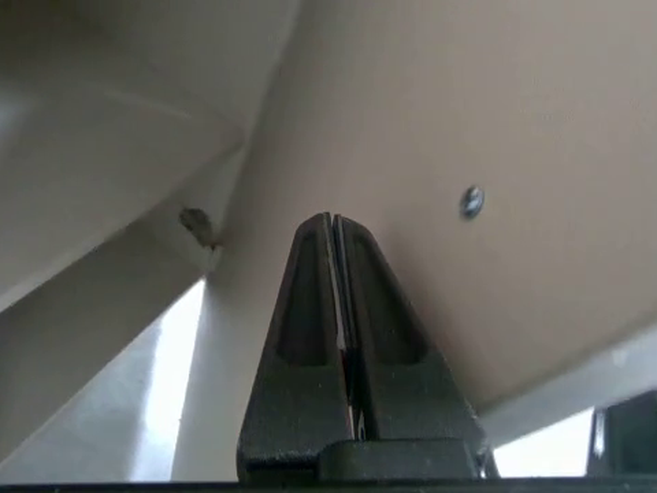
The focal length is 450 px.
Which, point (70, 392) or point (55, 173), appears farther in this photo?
point (70, 392)

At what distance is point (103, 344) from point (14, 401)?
114 millimetres

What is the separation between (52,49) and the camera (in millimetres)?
466

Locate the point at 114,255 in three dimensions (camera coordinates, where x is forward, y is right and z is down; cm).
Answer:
(63.6, -31.7, 1.3)

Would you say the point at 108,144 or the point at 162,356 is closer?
the point at 108,144

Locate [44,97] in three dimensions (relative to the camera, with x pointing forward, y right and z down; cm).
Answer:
(41.6, -27.8, -14.6)

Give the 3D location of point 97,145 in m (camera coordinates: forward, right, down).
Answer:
(0.409, -0.220, -0.096)

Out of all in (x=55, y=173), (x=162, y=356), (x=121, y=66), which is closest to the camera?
(x=55, y=173)

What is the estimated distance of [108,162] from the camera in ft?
1.324

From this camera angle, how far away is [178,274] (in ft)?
2.200

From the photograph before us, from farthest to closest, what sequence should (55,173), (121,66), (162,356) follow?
(162,356)
(121,66)
(55,173)

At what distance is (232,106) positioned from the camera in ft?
1.674

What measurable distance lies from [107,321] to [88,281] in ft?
0.220

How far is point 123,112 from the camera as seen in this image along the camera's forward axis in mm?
452

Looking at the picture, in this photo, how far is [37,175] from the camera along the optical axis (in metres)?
0.359

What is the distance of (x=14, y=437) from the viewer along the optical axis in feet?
1.480

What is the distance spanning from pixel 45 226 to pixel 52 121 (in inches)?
5.03

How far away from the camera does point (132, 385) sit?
28.04 inches

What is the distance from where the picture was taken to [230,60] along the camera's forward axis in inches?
18.78

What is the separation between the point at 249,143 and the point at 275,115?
3.62 inches

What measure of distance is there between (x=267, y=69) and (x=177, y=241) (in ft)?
1.082

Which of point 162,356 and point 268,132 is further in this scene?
point 162,356

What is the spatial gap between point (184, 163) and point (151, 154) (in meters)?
0.033
